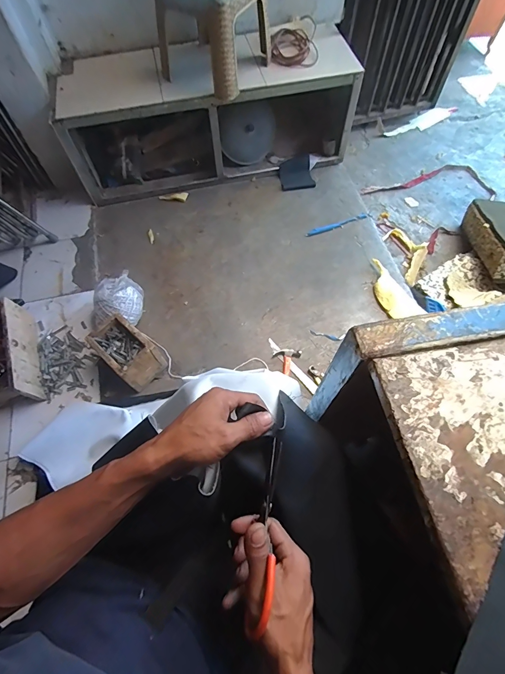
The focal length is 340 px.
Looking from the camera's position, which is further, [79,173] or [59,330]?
[79,173]

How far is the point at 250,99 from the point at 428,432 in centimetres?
140.8

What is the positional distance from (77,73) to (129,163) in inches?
14.24

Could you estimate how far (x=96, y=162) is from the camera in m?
1.418

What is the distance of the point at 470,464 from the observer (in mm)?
396

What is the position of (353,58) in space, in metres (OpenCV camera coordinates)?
(0.387, -1.072, 1.326)

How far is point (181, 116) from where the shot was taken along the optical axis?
54.31 inches

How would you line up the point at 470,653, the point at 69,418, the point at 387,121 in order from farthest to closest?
the point at 387,121
the point at 69,418
the point at 470,653

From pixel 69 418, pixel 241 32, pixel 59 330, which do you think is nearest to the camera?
pixel 69 418

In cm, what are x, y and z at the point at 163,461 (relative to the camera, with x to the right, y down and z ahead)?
(-8.6, 12.1, 33.5)

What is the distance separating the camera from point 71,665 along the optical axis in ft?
0.926

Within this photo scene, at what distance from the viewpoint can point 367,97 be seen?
181.9 cm

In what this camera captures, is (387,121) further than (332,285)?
Yes

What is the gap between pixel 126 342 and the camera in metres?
1.108

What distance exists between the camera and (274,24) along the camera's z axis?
1.382 metres

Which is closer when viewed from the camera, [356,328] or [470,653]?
[470,653]

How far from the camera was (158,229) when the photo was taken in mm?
1475

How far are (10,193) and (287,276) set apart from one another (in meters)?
1.233

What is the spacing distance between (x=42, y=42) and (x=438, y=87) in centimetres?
189.8

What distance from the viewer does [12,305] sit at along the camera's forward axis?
3.742 feet

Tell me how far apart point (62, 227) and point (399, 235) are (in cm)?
149.1

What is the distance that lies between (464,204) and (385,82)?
0.747 meters

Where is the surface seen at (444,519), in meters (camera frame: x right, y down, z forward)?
(0.206, 0.196, 0.369)
